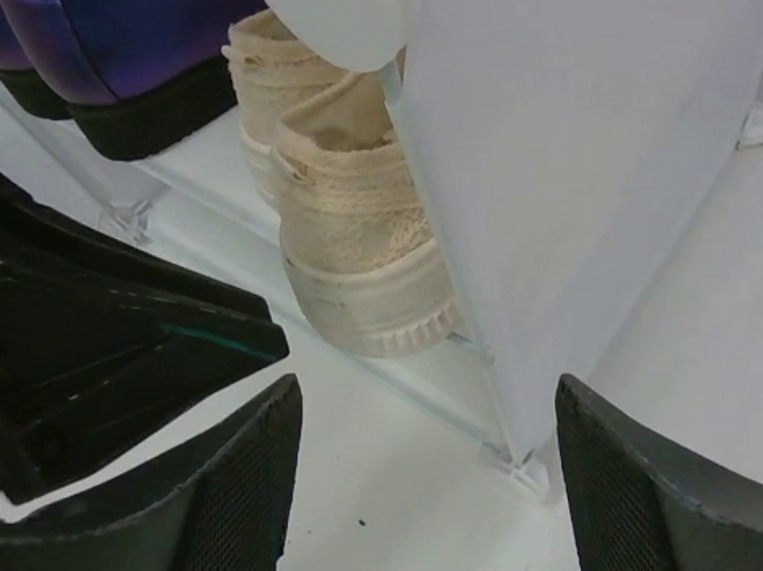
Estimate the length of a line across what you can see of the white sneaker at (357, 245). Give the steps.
Actual size ≈ 9.8 cm
Edge pixels: (306, 102), (398, 356)
Size in pixels = √((398 - 306)² + (356 - 102)²) = 270 px
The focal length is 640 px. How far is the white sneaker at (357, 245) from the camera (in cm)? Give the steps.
Depth = focal length × actual size / size in pixels = 640 × 9.8 / 270 = 23.2 cm
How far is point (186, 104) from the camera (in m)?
0.35
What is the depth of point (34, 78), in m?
0.37
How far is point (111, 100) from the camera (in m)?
0.33
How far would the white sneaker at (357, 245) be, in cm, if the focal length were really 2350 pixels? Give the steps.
Depth = focal length × actual size / size in pixels = 2350 × 9.8 / 270 = 85.3 cm
